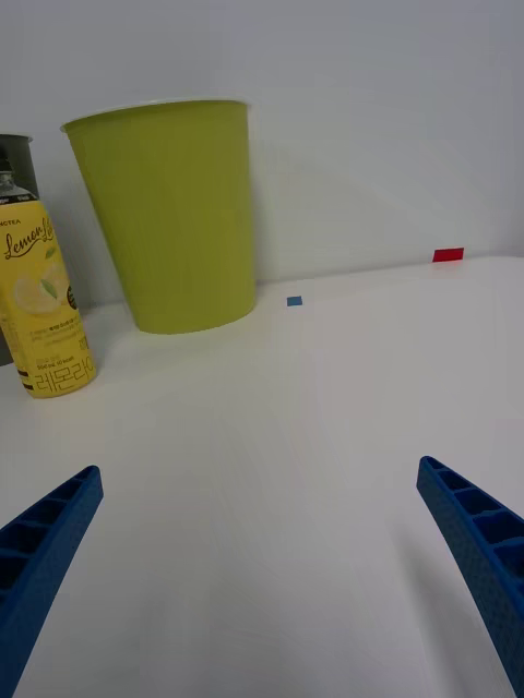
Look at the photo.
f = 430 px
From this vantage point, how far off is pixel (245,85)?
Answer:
Somewhere near 53.8 centimeters.
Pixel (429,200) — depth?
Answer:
I'd say 60.8 centimeters.
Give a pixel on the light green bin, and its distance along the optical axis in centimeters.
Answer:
(175,219), 43.3 centimeters
